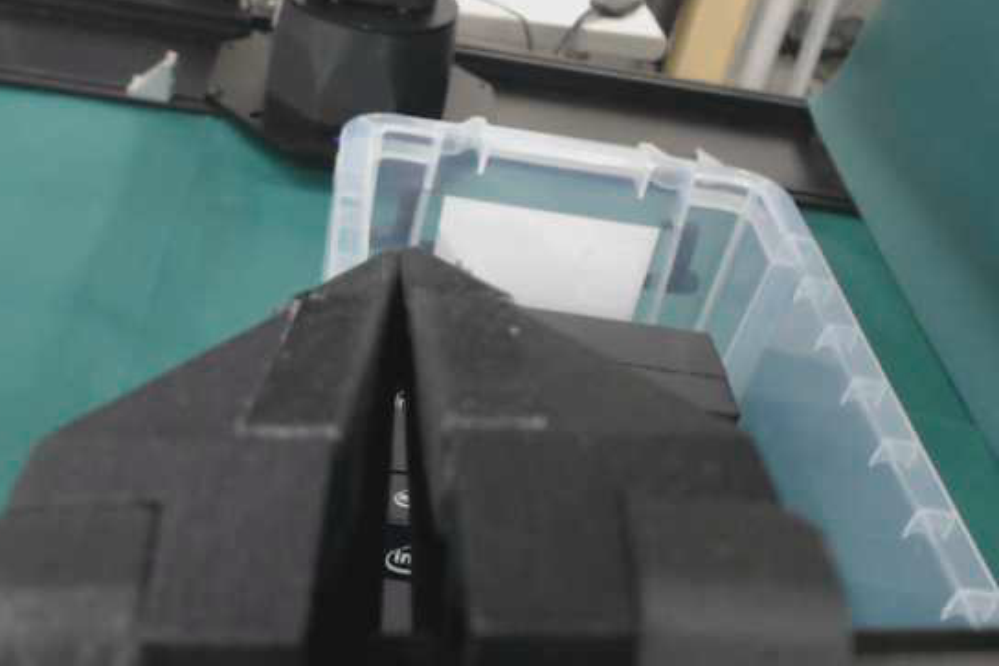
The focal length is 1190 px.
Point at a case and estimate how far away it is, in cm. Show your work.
Location: (559, 153)
Edges: (375, 116), (946, 491)
Apparent span = √((946 − 375)² + (491 − 116)²) = 683 px
Physical span ≈ 26.3 cm
Distance = focal length × physical span ÷ apparent span = 1190 × 26.3 ÷ 683 = 45.8 cm
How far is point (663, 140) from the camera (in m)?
0.850
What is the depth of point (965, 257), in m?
0.665
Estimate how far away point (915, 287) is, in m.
0.719
